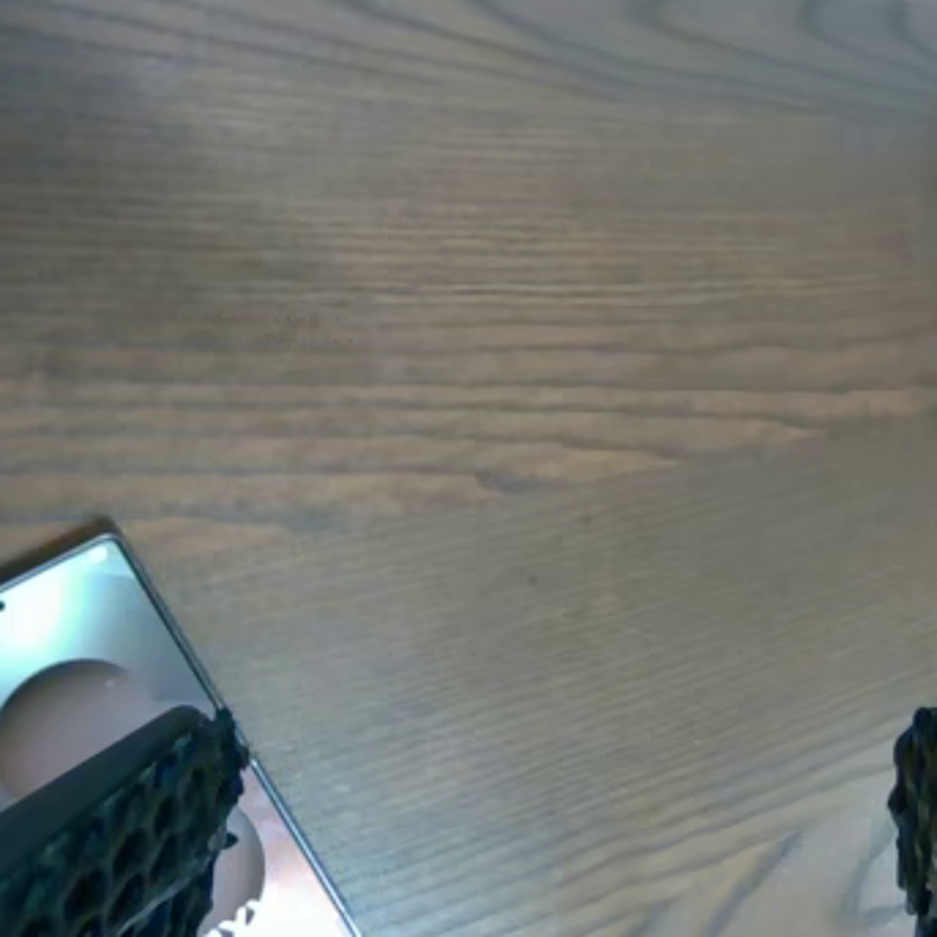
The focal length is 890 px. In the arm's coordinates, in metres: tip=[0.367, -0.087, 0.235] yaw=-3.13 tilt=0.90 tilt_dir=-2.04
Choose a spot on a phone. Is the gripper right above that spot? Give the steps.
Phone: at (20, 681)
Spot straight below the gripper: (196, 733)
Error right in the image ≈ -0.054 m
Error up in the image ≈ 0.015 m
Image right, in the arm's axes = (cos(yaw), sin(yaw)) = (cos(-3.13), sin(-3.13)) = (-1.000, -0.012)
Image up, in the arm's axes = (-sin(yaw), cos(yaw)) = (0.012, -1.000)
Move = error right × image right + error up × image up = -0.054 × (-1.000, -0.012) + 0.015 × (0.012, -1.000) = (0.054, -0.014) m
New position = tip + move = (0.367, -0.087) + (0.054, -0.014) = (0.421, -0.101) m
Length of the move = √(0.054² + (-0.014)²) = 0.056 m
Lined up (within 0.02 m)? 0.056 ≥ 0.02, so no
